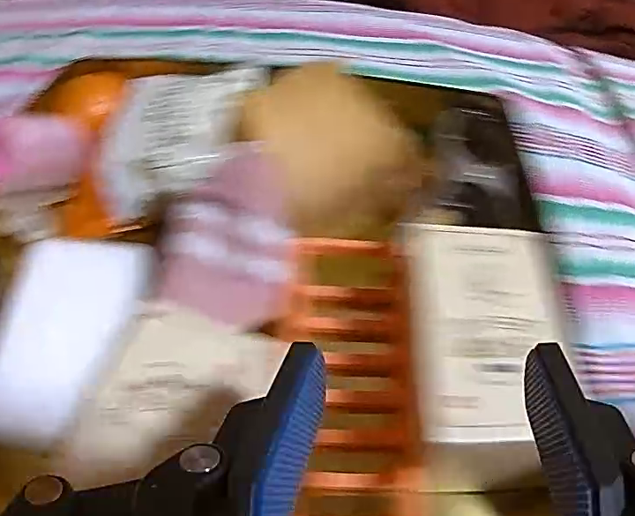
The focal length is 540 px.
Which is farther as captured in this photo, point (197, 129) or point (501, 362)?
point (197, 129)

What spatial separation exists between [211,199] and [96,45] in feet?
0.93

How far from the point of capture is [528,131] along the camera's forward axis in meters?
0.34

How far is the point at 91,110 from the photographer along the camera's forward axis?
27.4 centimetres

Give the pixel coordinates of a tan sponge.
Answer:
[325, 141]

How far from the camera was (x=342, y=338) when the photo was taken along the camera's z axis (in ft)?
0.72

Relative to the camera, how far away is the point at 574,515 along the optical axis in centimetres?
7.3

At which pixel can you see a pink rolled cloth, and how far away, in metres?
[228, 242], 0.210 metres

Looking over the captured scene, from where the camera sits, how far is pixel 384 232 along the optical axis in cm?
25.9

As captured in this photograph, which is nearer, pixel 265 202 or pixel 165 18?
pixel 265 202

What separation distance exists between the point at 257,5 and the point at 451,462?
1.393 ft

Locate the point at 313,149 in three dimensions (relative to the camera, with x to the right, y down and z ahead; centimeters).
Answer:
(-0.2, -4.9, 24.4)

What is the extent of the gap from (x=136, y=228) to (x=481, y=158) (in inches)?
6.67

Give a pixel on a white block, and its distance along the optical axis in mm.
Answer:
(57, 334), 196 mm

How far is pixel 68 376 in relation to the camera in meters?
0.18

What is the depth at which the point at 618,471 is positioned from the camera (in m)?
0.07

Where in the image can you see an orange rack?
(360, 387)

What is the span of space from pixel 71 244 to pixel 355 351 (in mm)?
135

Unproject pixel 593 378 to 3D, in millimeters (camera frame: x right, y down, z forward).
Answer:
(124, 58, 221)

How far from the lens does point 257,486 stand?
0.254 feet

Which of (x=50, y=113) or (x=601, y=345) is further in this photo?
(x=50, y=113)
